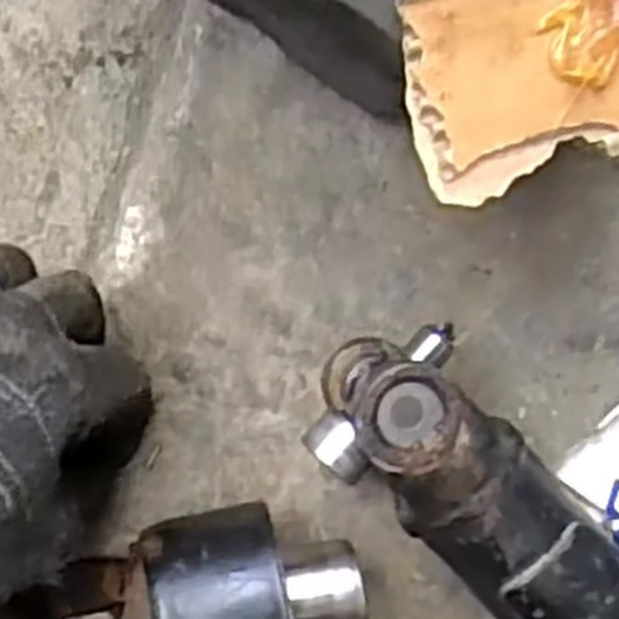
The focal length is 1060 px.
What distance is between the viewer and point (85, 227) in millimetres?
384

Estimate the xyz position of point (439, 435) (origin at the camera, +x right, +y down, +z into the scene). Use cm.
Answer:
(4.1, 4.0, 34.0)

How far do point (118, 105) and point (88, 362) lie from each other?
0.386 feet

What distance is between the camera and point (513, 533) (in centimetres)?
35.6

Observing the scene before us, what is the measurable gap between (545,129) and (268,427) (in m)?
0.158

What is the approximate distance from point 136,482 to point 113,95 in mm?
142

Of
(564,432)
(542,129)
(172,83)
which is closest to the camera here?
(542,129)

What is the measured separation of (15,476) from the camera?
0.287m

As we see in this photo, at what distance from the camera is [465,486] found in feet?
1.136

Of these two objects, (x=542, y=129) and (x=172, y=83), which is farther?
(x=172, y=83)

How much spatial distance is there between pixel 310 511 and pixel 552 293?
0.408ft

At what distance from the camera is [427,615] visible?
416 mm

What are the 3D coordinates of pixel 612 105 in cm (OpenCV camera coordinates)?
(8.6, -5.8, 30.5)

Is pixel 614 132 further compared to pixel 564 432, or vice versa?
pixel 564 432

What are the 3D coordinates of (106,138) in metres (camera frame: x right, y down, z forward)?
(-0.074, -0.062, 0.383)

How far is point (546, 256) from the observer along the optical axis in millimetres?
407

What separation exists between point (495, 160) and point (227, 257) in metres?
0.122

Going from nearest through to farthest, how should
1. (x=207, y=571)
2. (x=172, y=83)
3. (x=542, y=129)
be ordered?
1. (x=542, y=129)
2. (x=207, y=571)
3. (x=172, y=83)

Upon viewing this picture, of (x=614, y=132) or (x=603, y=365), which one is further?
(x=603, y=365)

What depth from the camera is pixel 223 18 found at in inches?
14.75

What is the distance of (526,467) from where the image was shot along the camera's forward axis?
36.1cm

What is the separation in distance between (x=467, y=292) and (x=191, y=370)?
4.24 inches

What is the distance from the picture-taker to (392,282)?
0.399 m
